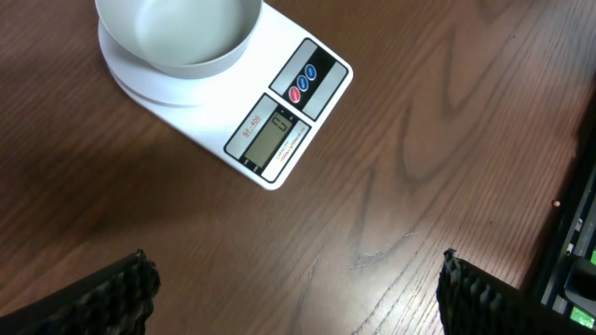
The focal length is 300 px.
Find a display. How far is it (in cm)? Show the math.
Position in the image: (274, 131)
Edges: (253, 161), (284, 117)
Apparent size = √((284 − 253)² + (161 − 117)²) = 54 px
Actual size ≈ 5.1 cm
Distance = focal length × actual size ÷ apparent size = 300 × 5.1 ÷ 54 = 28.3 cm
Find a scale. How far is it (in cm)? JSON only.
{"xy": [251, 112], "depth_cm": 27.9}
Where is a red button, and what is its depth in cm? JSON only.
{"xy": [294, 92], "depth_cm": 29.1}
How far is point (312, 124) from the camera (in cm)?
29.2
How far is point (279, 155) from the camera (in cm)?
28.1
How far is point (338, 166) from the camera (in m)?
0.305
